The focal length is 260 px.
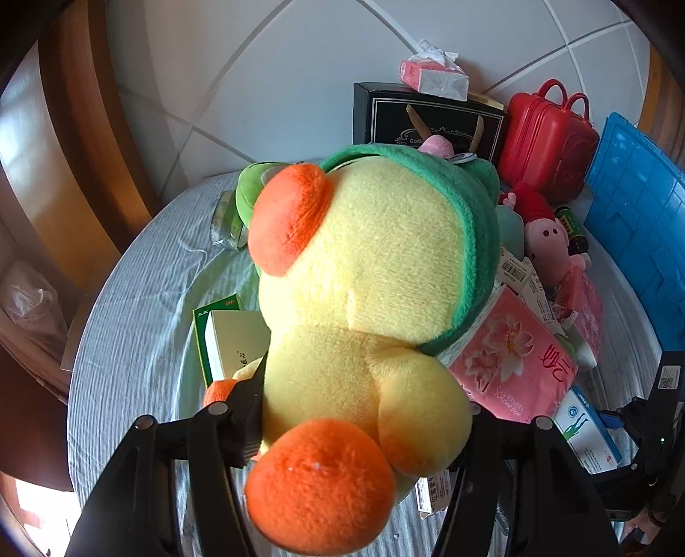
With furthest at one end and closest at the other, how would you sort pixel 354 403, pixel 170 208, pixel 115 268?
pixel 170 208 → pixel 115 268 → pixel 354 403

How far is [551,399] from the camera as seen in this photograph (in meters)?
0.15

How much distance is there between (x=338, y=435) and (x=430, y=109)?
45.9 centimetres

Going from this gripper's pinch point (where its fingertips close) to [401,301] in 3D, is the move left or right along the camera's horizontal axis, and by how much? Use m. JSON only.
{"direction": "right", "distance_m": 0.018}

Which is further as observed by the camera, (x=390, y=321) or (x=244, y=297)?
(x=244, y=297)

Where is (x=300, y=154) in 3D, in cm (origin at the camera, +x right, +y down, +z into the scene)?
(-9.1, -30.1, 52.1)

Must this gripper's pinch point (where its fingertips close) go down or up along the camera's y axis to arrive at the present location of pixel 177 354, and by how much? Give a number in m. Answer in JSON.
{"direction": "down", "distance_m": 0.043}

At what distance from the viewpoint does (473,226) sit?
0.250 ft

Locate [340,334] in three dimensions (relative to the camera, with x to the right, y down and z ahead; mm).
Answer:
(0, 13, 79)

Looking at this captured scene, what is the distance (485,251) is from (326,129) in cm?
52.5

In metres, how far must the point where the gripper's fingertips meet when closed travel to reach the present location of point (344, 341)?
0.06

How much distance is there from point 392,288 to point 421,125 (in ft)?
1.36

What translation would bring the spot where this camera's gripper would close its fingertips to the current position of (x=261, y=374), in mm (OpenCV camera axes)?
(-29, -4, -40)

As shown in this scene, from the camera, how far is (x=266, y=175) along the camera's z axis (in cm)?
26.6

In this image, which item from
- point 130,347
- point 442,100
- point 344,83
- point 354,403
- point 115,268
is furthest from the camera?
point 344,83

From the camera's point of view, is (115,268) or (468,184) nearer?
(468,184)

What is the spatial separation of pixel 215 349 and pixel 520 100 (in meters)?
0.61

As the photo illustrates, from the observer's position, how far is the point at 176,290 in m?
0.32

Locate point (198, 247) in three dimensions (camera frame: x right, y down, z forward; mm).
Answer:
(-229, -69, 370)

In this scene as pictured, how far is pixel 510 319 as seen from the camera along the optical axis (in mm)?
175

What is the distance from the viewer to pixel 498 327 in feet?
0.57

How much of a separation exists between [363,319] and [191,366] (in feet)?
0.86

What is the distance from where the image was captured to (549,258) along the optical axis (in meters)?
0.25

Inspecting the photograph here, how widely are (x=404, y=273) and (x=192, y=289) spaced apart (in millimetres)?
328

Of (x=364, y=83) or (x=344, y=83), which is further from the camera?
(x=344, y=83)

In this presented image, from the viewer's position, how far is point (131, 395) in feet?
0.75

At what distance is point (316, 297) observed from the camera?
0.267 feet
